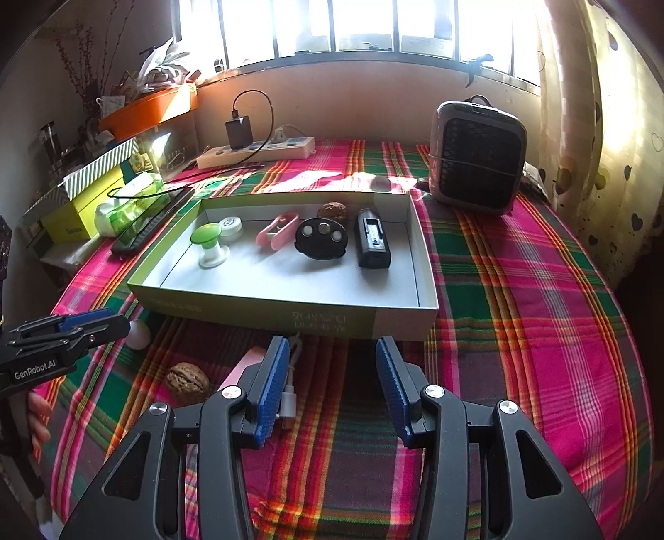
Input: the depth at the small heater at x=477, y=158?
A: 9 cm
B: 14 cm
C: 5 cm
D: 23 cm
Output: D: 23 cm
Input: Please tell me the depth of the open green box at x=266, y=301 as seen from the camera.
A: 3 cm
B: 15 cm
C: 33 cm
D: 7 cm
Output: B: 15 cm
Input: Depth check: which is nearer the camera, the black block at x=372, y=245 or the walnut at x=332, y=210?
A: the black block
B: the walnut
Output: A: the black block
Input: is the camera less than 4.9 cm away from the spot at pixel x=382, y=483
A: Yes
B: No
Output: B: No
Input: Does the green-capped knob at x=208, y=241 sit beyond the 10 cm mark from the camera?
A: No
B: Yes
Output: B: Yes
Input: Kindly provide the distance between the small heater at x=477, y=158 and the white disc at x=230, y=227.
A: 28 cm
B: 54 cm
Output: A: 28 cm
